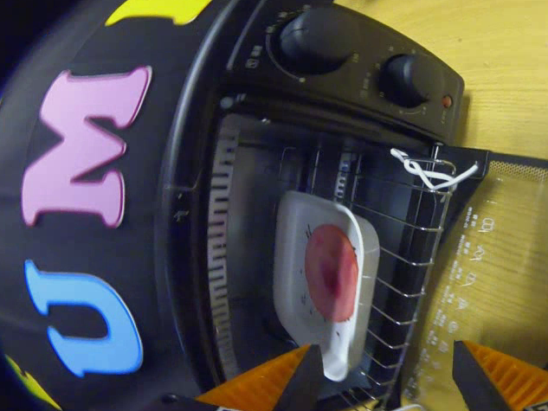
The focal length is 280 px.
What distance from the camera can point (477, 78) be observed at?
0.561 feet

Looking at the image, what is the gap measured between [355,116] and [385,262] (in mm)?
130

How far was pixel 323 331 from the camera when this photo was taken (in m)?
0.211

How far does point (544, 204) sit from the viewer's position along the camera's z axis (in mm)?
120

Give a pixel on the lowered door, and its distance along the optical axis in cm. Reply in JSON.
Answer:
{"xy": [544, 257], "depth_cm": 11.6}

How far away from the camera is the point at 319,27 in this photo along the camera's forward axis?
0.097 meters

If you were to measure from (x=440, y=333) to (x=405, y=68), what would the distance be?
0.229m

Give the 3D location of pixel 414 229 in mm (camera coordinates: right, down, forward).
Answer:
(93, 18, 171)

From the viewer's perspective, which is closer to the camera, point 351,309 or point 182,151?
point 182,151

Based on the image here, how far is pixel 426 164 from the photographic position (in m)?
0.150

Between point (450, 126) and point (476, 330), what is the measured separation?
176 millimetres

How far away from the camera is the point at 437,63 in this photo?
125 millimetres

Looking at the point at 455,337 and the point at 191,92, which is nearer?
the point at 191,92

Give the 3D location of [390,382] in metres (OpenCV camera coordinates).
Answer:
(0.084, 0.174, 0.183)

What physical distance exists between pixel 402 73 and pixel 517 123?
113 mm

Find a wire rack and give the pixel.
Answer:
(405, 257)

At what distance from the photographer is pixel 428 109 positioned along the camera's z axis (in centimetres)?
13.5

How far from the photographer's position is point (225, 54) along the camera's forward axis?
0.324ft

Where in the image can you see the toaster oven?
(310, 170)

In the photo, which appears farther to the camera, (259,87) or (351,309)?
(351,309)

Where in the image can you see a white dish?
(323, 292)
